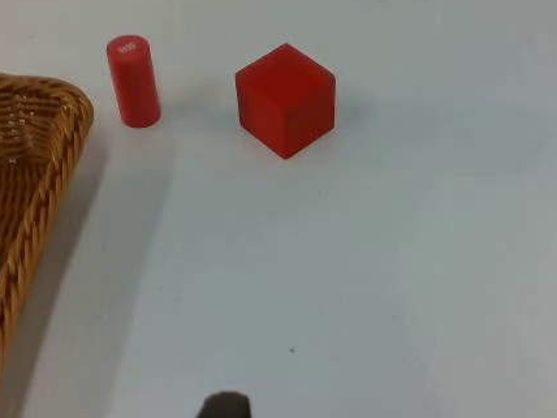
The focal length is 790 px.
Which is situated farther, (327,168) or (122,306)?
(327,168)

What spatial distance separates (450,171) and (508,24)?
180mm

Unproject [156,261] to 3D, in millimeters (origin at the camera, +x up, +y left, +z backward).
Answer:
(-32, 75, -491)

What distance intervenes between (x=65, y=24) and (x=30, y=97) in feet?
0.554

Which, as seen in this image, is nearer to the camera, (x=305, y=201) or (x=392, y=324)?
(x=392, y=324)

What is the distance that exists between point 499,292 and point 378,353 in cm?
8.5

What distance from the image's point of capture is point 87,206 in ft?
1.718

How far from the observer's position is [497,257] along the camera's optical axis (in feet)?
1.589

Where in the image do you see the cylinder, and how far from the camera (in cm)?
(134, 81), 54.7 cm

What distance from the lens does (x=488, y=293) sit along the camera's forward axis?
46.7 cm

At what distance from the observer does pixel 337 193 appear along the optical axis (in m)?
0.525

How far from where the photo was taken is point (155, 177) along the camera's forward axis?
54.0 cm

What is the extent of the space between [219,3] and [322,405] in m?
0.386

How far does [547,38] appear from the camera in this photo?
632mm

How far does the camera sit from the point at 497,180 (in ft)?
1.733

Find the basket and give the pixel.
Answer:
[42,177]

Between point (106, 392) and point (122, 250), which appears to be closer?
point (106, 392)

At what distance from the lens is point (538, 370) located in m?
0.431

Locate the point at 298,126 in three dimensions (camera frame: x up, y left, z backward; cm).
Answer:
(5.5, -1.4, -53.5)
